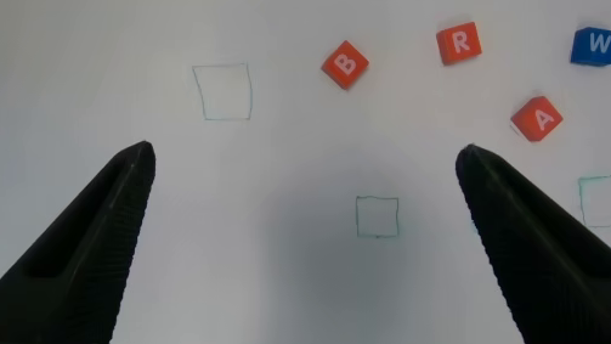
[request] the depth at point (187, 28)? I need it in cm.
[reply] 34.2 centimeters
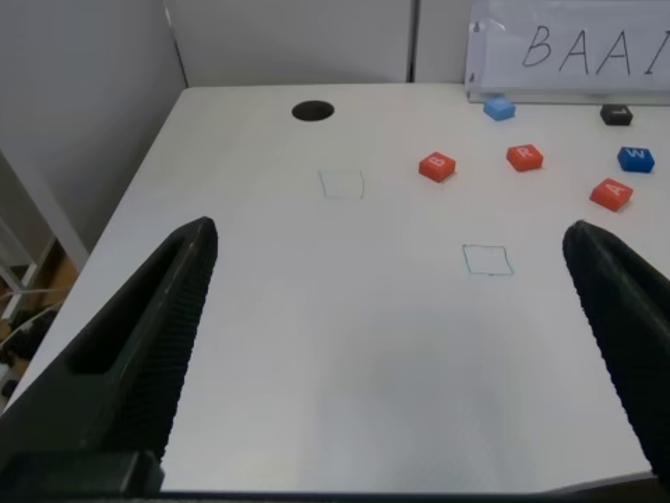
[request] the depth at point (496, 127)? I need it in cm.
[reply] 57.9 centimeters
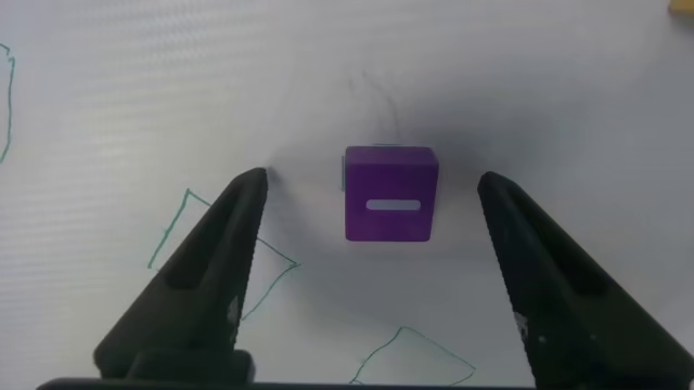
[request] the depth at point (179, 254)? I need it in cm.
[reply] 8.6 centimeters
